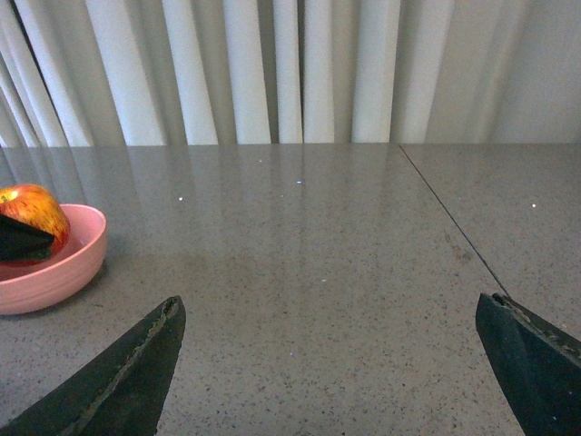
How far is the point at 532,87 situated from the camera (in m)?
0.671

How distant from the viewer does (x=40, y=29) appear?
0.605 metres

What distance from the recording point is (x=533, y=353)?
0.079 metres

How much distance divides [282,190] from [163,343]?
44.4 centimetres

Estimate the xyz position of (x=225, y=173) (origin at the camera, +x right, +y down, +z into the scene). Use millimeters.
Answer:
(-105, -80, 582)

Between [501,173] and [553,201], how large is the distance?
9.6 cm

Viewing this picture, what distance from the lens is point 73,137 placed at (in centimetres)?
70.8

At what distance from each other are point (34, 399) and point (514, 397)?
0.950ft

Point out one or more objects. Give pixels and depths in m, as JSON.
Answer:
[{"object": "bowl", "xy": [45, 273], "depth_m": 0.278}]

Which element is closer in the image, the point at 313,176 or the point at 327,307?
the point at 327,307

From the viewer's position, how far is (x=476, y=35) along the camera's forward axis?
62.7 centimetres

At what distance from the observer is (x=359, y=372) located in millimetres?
258

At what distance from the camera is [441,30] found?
598mm

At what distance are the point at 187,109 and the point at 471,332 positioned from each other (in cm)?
60.1

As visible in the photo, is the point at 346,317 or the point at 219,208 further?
the point at 219,208

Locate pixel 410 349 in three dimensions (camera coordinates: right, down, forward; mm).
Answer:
(92, 97, 276)

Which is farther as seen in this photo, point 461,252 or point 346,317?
point 461,252

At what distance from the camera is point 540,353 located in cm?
7.7
